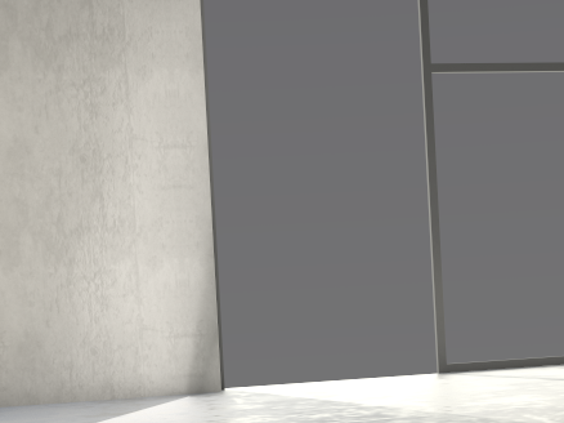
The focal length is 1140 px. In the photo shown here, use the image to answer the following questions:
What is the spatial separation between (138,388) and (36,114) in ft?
4.95

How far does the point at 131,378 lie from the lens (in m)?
6.02

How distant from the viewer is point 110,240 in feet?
19.9

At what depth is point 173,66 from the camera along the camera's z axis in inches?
243

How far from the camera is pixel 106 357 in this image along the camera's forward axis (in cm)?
601

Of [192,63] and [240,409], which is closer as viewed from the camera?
[240,409]

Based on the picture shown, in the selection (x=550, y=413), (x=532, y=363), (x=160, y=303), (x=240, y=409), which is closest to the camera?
(x=550, y=413)

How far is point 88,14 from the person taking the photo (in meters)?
6.14

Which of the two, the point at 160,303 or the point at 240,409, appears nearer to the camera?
the point at 240,409

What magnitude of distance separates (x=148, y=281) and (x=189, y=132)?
0.82 metres

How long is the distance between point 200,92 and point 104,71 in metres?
0.50

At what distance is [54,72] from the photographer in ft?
20.0

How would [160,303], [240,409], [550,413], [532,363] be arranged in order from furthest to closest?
[532,363], [160,303], [240,409], [550,413]

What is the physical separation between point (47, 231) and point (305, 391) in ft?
5.15

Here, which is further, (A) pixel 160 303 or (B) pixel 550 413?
(A) pixel 160 303

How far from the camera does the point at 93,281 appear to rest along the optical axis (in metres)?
6.04

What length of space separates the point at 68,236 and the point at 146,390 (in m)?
0.89

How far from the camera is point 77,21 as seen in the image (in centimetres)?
613

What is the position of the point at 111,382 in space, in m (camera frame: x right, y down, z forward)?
(-0.89, 0.89, 6.01)

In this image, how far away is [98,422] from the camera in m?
4.89

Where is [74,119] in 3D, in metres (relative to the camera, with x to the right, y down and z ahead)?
(-1.07, -0.47, 6.09)

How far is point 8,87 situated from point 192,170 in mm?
1017

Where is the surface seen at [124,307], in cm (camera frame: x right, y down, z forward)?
(-82, 51, 604)
